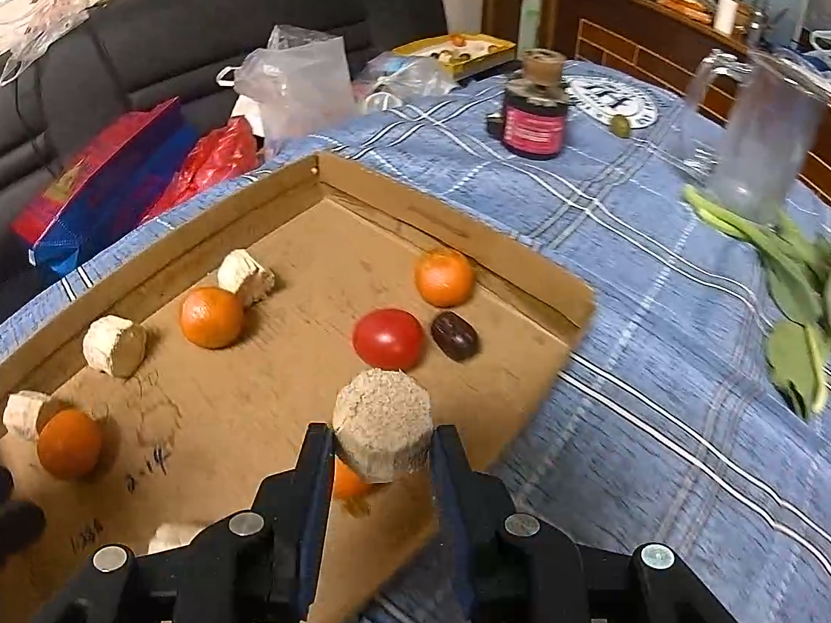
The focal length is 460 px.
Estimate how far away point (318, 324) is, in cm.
24.1
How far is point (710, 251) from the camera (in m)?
0.274
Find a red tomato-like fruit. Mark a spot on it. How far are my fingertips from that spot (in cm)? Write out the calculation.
Where the fingertips would meet: at (381, 442), depth: about 12.9 cm
Red tomato-like fruit: at (389, 337), depth: about 20.5 cm
Ahead = object depth - fingertip depth = 20.5 - 12.9 = 7.6 cm
Right of the fingertips: about 0.5 cm
Down from the fingertips: about -2.7 cm
Total distance = sqrt(ahead^2 + right^2 + down^2) = sqrt(7.6^2 + 0.5^2 + (-2.7)^2) = 8.1 cm
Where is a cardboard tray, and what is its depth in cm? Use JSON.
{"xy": [200, 424], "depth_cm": 20.3}
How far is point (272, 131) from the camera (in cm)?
69.0
